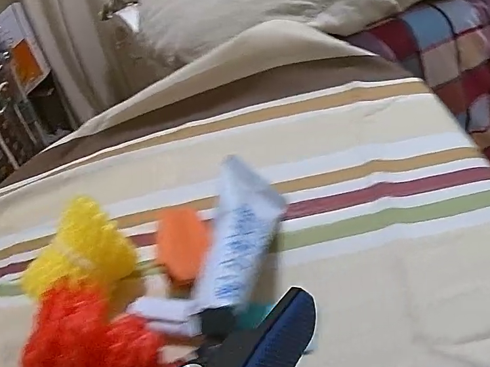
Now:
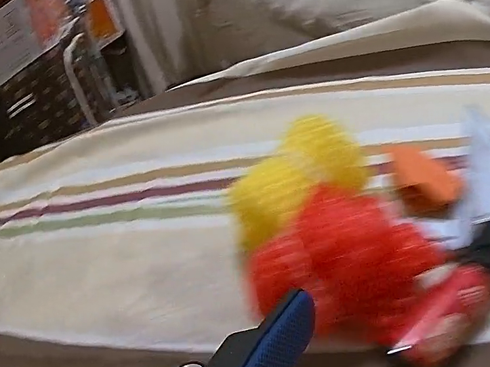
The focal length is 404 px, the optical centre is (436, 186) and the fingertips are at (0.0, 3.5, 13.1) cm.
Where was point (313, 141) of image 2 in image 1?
[79, 225]
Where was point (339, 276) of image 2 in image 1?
out of view
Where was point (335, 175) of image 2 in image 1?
[95, 258]
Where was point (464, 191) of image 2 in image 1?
[204, 267]
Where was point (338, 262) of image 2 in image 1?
[58, 361]
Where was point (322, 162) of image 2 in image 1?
[85, 246]
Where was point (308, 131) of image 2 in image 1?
[75, 215]
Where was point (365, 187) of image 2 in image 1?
[136, 261]
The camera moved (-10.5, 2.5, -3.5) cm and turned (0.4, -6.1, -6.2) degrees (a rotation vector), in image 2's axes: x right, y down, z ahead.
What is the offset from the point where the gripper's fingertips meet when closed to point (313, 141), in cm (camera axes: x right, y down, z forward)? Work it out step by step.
In image 1: (79, 225)
Lens distortion: too large to triangulate
Estimated depth ≈ 19.4 cm
Right of the camera ≈ -6.1 cm
Down from the camera ≈ -2.2 cm
Offset = (right, down, depth) - fingertips = (-6.1, -2.2, 19.4) - (0.0, 3.5, 13.1) = (-6.1, -5.7, 6.3) cm
Between the fingers? no
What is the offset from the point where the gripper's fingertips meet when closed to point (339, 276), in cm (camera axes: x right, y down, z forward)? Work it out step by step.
In image 1: out of view, so can't triangulate
Estimated depth ≈ 14.0 cm
Right of the camera ≈ -3.5 cm
Down from the camera ≈ 3.2 cm
Offset = (right, down, depth) - fingertips = (-3.5, 3.2, 14.0) - (0.0, 3.5, 13.1) = (-3.5, -0.3, 0.9) cm
Between the fingers? maybe
